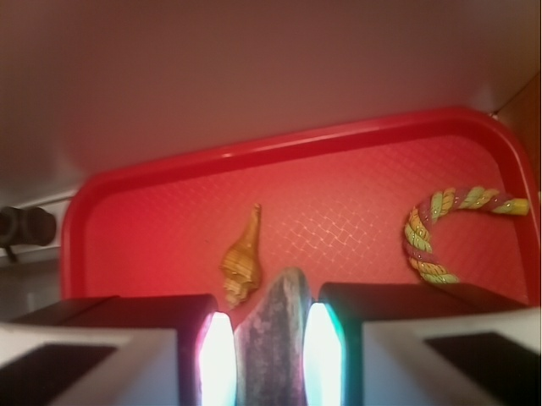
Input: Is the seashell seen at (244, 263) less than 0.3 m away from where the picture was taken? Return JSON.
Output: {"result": true}
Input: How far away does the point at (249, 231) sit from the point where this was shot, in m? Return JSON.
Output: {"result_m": 0.232}
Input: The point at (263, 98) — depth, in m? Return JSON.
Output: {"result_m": 0.185}
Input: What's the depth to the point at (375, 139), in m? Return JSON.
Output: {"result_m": 0.226}
